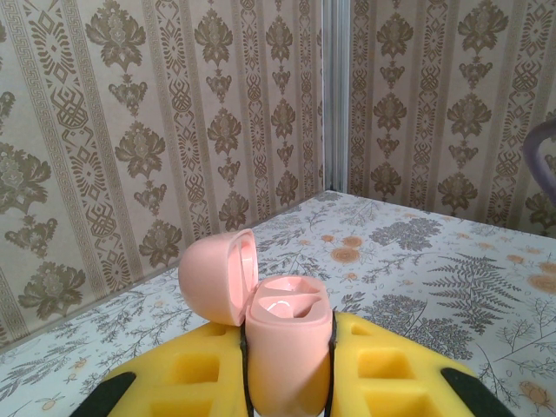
Point (321, 370) has a depth from the camera of 71 millimeters.
Between point (413, 257) and point (502, 387), the one lying at greater depth is point (413, 257).
The depth of point (259, 164) is 610 millimeters.
